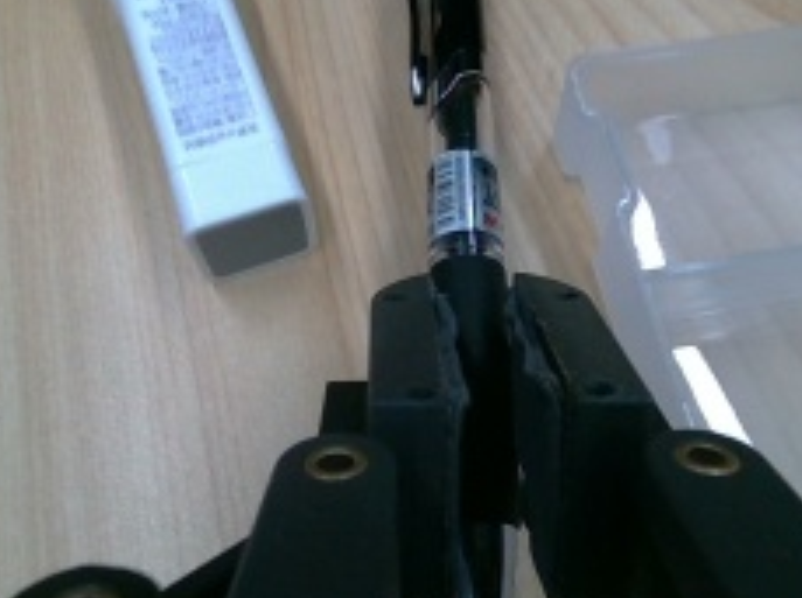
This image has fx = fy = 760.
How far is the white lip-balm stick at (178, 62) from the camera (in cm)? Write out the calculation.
True span ≈ 1.9 cm
Edge pixels: (139, 76), (245, 40)
Span in pixels = √((245 - 139)² + (76 - 40)²) = 112 px
Depth = focal length × true span / span in pixels = 760 × 1.9 / 112 = 12.9 cm
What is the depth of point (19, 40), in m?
0.155
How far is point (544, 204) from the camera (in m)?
0.140
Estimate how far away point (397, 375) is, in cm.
7.9
